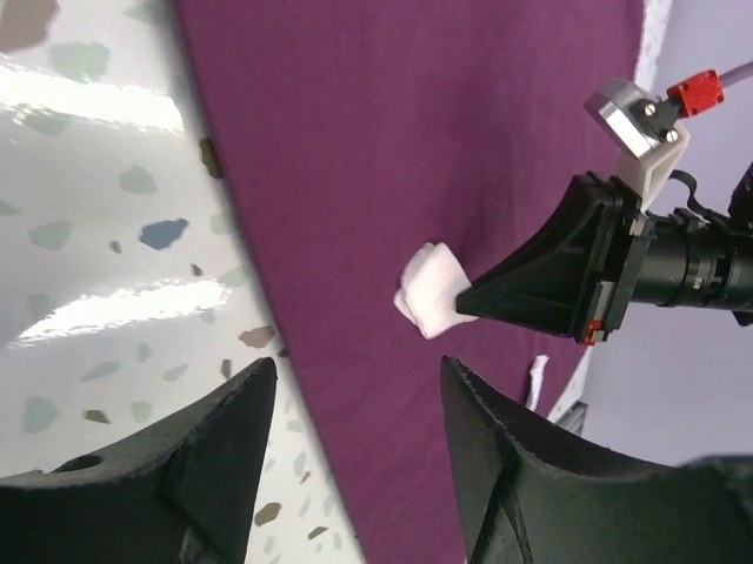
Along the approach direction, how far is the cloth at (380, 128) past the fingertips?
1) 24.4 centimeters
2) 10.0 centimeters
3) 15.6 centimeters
3
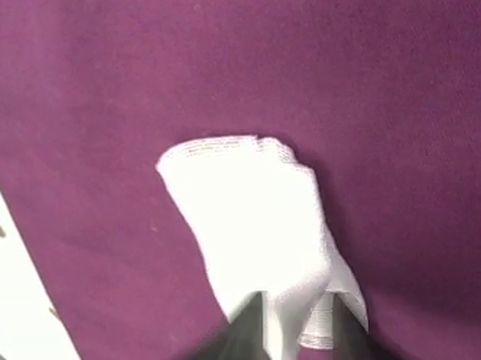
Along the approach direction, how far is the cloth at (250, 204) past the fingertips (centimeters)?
2.2 centimeters
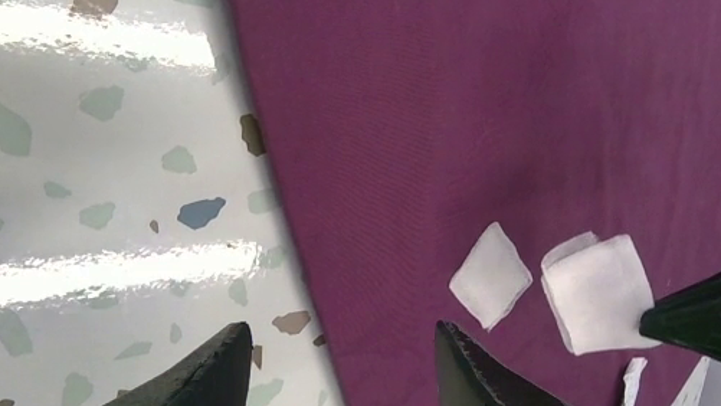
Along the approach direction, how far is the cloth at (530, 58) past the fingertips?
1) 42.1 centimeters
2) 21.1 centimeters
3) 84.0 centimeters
2
